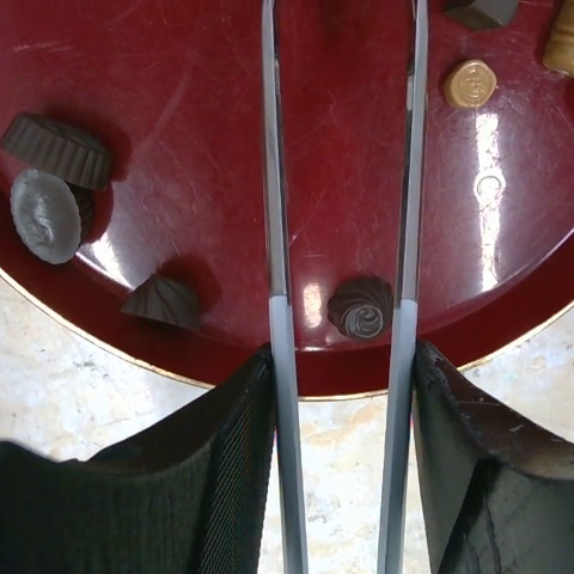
Suppose a robot must pull the red tray @ (138,68), not push it, so it ends up further off-centre in the image. Which side of the red tray @ (138,68) should the gripper hold, left or right? Answer in JSON.
Answer:
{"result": "left"}
Moving the red tray @ (138,68) which way, right or left, would make it less off-centre in the picture? Answer in JSON.
Answer:
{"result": "right"}
